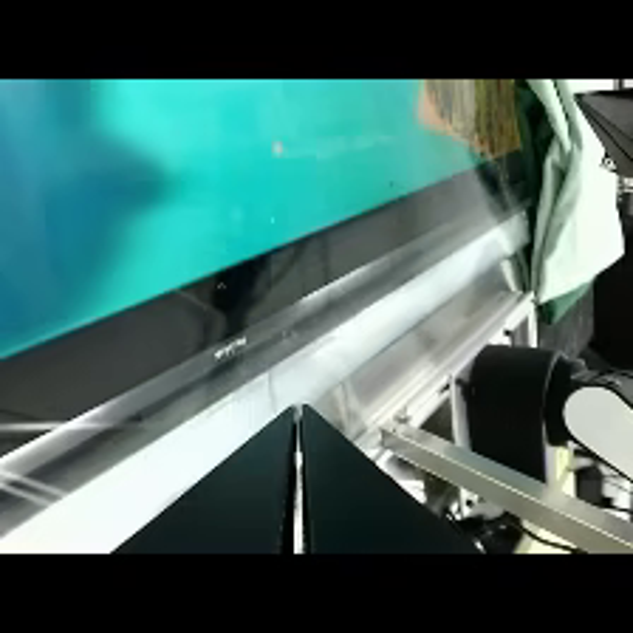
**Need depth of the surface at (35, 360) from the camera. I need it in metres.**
0.315 m

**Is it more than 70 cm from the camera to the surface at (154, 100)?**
No

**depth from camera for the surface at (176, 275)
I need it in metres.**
0.382 m

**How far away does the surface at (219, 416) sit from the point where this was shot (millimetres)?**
395 mm

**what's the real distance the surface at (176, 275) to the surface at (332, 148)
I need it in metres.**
0.180 m

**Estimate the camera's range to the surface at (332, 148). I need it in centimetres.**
49.7 cm

